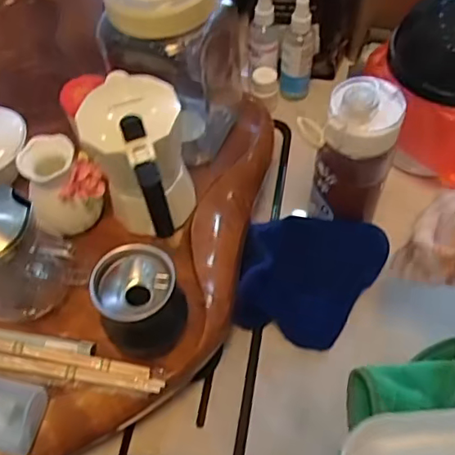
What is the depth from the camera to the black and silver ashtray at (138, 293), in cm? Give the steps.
Edge pixels: (138, 243), (138, 358)
True size across the line of sight ~ 9.4 cm
Apparent size = 358 - 243 = 115 px
Focal length ~ 560 px
Distance = focal length * true size / apparent size = 560 * 9.4 / 115 = 45.8 cm
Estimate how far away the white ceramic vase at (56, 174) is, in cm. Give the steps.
Edge pixels: (31, 137), (84, 232)
True size across the line of sight ~ 10.1 cm
Apparent size = sqrt((84 - 31)**2 + (232 - 137)**2) = 109 px
Distance = focal length * true size / apparent size = 560 * 10.1 / 109 = 51.9 cm
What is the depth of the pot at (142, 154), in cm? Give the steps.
Edge pixels: (119, 70), (148, 235)
True size across the line of sight ~ 14.8 cm
Apparent size = sqrt((148 - 119)**2 + (235 - 70)**2) = 168 px
Distance = focal length * true size / apparent size = 560 * 14.8 / 168 = 49.3 cm
